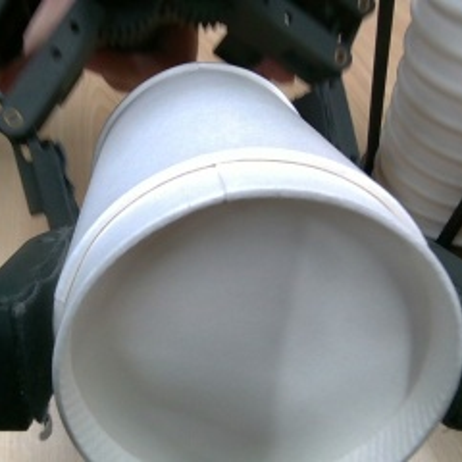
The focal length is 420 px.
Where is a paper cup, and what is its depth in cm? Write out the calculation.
Position in the image: (260, 322)
Edge pixels: (66, 261), (437, 261)
Span in pixels = 437 − 66 = 371 px
True span ≈ 5.6 cm
Depth = focal length × true span ÷ span in pixels = 420 × 5.6 ÷ 371 = 6.3 cm
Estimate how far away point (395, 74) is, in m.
0.320
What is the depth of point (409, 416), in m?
0.073
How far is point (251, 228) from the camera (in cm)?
6.2
